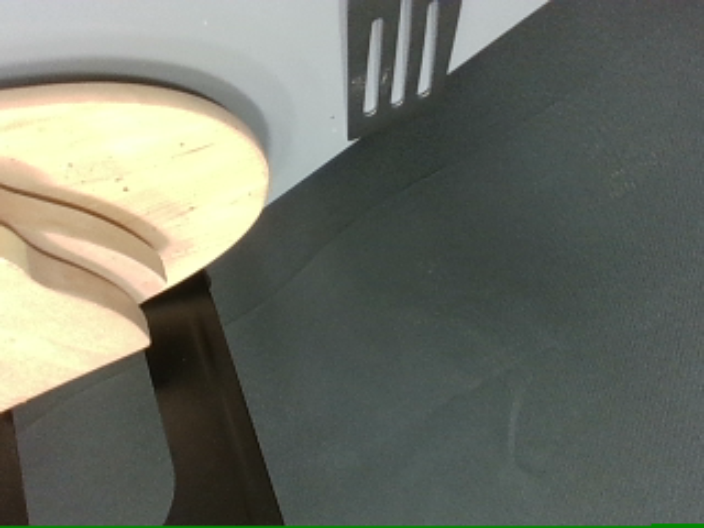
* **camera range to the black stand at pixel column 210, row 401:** 10.3 inches
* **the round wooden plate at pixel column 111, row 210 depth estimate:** 9.0 inches
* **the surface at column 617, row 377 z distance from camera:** 13.5 inches
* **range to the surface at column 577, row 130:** 15.6 inches
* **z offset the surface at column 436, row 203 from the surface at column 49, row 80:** 8.8 inches
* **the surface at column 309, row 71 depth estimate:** 9.3 inches
